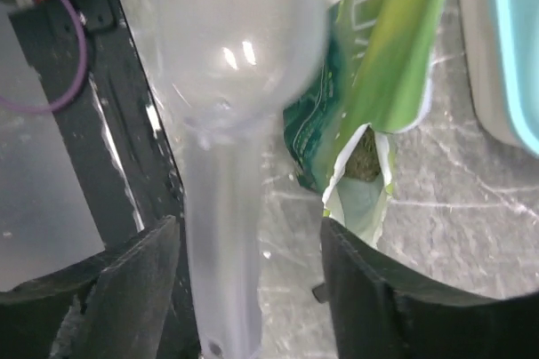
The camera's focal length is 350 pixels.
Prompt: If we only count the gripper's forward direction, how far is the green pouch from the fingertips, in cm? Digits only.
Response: 11.3

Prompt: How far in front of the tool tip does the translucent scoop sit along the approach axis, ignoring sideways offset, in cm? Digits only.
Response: 2.1

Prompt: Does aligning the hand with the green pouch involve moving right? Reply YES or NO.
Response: YES.

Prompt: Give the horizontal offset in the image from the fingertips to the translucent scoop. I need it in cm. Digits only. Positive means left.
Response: 0.1

